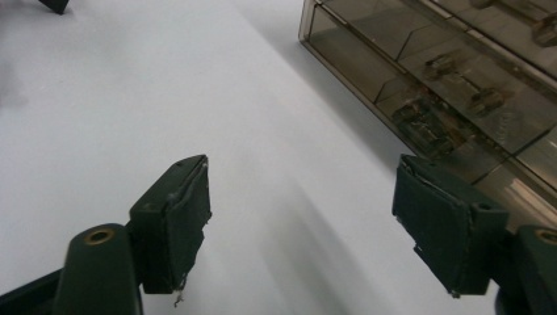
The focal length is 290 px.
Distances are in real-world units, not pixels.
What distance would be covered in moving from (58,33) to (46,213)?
14.6cm

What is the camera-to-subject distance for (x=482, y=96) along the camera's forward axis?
0.120 m

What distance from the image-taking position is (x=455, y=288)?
7.0 cm

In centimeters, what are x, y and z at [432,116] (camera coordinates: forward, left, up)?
(15.1, -8.2, 2.2)

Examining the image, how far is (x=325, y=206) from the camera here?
0.485 ft

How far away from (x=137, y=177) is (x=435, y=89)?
0.158 m

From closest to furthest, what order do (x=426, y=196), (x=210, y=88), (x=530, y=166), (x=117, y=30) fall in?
(x=426, y=196)
(x=530, y=166)
(x=210, y=88)
(x=117, y=30)

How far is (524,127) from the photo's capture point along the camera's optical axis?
0.118m

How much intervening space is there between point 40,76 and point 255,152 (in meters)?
0.151

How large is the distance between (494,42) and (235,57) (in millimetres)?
152

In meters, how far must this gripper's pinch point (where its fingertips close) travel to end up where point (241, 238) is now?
0.048

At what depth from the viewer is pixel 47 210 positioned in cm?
13.7

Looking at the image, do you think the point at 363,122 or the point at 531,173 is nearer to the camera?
the point at 531,173

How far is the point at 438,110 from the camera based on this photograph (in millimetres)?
148

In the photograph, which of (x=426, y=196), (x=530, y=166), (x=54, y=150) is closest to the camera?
(x=426, y=196)

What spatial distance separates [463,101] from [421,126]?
0.110ft

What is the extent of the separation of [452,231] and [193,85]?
167 millimetres

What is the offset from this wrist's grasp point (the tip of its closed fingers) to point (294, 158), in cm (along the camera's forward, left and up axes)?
(5.0, -0.1, 0.6)

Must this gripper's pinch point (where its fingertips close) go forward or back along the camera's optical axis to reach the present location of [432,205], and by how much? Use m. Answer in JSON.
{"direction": "back", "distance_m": 0.034}

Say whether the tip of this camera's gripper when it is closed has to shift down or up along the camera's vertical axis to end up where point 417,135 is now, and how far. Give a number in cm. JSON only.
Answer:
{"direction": "up", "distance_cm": 1.9}

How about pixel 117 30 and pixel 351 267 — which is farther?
pixel 117 30

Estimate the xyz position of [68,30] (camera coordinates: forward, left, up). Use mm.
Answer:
(210, 155, 94)

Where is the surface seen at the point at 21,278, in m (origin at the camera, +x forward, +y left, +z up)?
(0.120, 0.108, -0.051)

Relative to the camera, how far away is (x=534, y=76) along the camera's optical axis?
10.8 cm

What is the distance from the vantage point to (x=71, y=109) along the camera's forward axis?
171 millimetres

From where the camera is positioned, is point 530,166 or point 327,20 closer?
point 530,166

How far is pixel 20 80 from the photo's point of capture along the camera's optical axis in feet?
0.590
